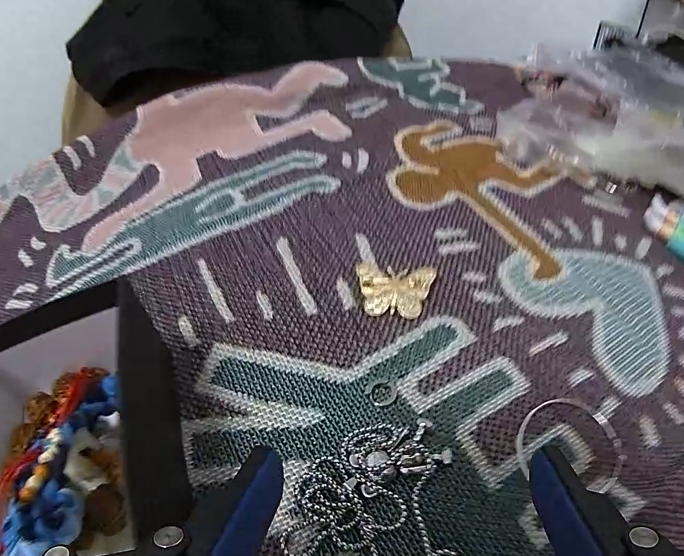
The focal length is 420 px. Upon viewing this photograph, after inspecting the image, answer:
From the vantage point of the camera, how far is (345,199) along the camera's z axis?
10.85 inches

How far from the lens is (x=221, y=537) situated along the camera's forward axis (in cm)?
7.2

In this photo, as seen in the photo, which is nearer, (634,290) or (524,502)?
(524,502)

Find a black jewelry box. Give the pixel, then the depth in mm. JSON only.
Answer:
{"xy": [135, 384], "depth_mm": 132}

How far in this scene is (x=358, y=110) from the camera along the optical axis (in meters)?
0.37

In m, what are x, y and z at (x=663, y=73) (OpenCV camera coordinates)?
(0.291, -0.214, 0.282)

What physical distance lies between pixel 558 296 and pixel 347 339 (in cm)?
12.0

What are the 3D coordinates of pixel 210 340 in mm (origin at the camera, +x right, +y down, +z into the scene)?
(-66, 29, 201)

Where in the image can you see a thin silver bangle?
(564, 446)

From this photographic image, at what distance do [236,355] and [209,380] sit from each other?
0.69 inches

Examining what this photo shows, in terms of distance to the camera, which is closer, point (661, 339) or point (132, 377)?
point (132, 377)

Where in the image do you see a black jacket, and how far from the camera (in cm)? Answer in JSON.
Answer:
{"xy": [234, 20], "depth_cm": 49.4}

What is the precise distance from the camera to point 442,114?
1.213ft

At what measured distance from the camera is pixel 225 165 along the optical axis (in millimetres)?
317

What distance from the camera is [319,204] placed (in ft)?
0.89

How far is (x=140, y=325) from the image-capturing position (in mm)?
158

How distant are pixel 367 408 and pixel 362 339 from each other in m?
0.04

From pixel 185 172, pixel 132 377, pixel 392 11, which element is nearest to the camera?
pixel 132 377

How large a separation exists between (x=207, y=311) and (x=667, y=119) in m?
0.39

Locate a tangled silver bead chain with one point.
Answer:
(379, 480)

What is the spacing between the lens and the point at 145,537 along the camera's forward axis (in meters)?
0.09

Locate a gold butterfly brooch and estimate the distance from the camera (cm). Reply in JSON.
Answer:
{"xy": [396, 288], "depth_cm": 21.6}
